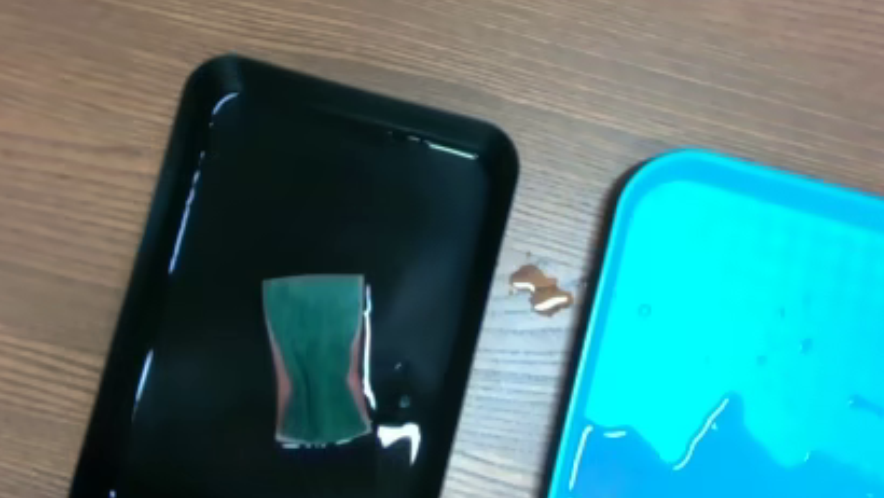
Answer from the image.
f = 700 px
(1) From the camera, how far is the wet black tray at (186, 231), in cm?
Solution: 40.8 cm.
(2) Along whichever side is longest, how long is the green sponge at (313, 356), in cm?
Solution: 9.4 cm.
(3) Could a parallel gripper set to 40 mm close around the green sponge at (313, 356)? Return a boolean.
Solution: False
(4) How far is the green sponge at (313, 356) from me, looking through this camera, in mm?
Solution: 385 mm.
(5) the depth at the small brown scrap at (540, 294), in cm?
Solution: 42.3 cm.
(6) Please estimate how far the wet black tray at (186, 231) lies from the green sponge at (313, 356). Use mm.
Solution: 108 mm.
